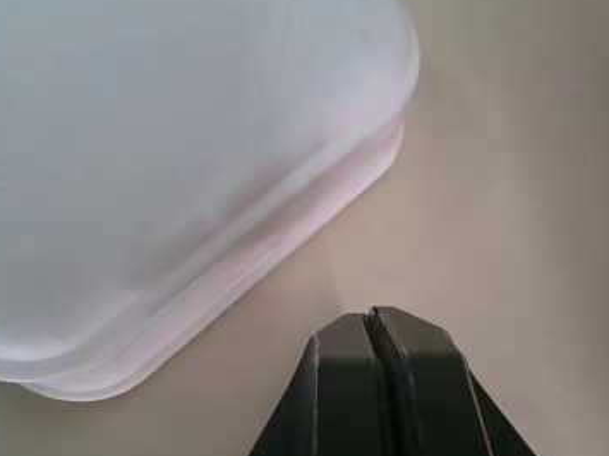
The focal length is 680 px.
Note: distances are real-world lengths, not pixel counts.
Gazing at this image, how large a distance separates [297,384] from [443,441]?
1.8cm

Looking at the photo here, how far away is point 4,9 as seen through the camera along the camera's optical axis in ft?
0.337

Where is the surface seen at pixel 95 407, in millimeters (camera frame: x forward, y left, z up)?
(103, 32, -28)

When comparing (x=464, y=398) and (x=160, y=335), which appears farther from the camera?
(x=160, y=335)

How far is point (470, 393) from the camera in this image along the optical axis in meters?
0.066

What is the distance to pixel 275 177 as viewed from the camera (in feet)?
0.307

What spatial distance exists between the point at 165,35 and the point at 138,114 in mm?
14

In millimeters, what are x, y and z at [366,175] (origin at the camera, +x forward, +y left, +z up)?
(113, -10, 8)

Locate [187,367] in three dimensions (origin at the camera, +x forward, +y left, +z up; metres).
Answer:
(0.106, 0.018, -0.022)

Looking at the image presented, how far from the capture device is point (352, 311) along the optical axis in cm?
11.0

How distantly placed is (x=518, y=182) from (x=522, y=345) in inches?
1.20

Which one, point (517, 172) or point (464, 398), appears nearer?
point (464, 398)

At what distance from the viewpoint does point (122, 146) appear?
93 mm

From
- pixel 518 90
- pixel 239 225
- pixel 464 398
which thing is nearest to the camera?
pixel 464 398

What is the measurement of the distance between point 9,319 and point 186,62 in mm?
43

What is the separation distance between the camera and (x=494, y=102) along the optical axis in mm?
128

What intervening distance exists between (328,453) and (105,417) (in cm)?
5.4

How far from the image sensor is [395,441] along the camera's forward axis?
0.206 feet

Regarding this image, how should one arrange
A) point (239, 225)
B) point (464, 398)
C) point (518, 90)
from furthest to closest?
point (518, 90) > point (239, 225) > point (464, 398)

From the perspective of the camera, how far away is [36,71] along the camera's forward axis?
98mm

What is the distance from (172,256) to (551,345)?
0.062 metres

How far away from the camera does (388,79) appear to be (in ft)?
0.328

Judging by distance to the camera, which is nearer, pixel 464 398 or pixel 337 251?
pixel 464 398
